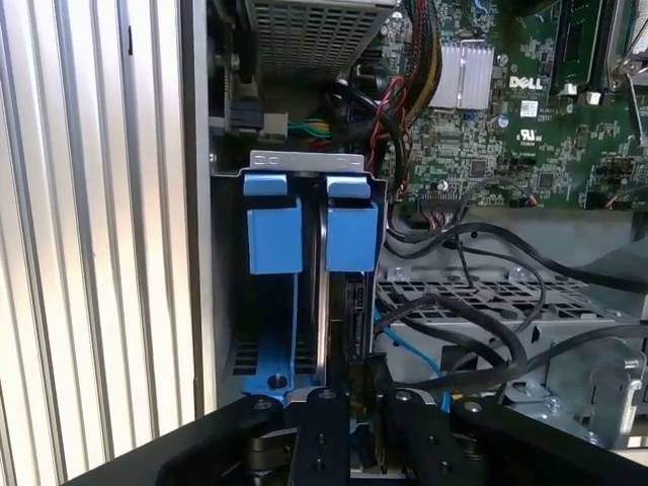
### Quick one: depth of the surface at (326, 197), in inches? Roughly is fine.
6 in

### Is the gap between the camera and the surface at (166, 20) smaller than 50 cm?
Yes

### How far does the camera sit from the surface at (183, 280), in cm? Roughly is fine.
31 cm

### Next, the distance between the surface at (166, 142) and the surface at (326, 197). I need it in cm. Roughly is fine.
18 cm

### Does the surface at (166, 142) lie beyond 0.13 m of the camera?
Yes

